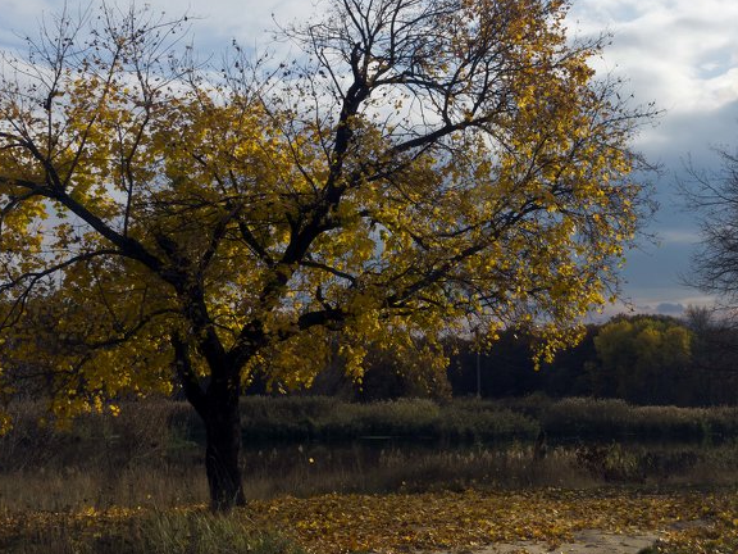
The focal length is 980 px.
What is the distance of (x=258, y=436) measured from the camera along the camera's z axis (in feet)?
131

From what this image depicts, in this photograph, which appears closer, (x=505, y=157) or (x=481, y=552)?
(x=481, y=552)

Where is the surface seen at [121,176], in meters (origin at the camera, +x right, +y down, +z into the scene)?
(-2.93, -1.20, 11.54)

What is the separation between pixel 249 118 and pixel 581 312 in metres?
4.76

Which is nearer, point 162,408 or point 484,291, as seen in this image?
point 484,291

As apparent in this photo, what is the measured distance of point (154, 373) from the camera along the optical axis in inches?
473

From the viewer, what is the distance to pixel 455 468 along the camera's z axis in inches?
780

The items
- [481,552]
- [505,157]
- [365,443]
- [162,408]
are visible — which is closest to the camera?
[481,552]

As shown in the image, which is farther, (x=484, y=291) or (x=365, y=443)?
(x=365, y=443)

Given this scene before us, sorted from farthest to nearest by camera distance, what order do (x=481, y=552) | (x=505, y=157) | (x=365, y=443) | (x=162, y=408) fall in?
(x=365, y=443), (x=162, y=408), (x=505, y=157), (x=481, y=552)

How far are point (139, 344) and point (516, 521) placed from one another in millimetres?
5221

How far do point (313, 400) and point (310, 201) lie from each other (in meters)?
32.0

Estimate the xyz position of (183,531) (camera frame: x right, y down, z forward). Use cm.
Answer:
(-161, 220, 859)

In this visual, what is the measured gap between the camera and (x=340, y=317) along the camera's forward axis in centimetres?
1208

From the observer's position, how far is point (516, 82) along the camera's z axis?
11.8m

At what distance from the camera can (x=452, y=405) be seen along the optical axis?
44.1 metres

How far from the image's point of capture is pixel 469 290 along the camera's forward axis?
11512 mm

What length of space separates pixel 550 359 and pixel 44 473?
11156 mm

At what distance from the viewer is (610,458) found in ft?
69.4

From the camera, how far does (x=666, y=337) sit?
190ft

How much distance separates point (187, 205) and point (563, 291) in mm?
4587

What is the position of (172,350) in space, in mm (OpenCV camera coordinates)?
(-2367, 880, 11821)

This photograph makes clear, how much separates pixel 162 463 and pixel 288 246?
35.6 ft
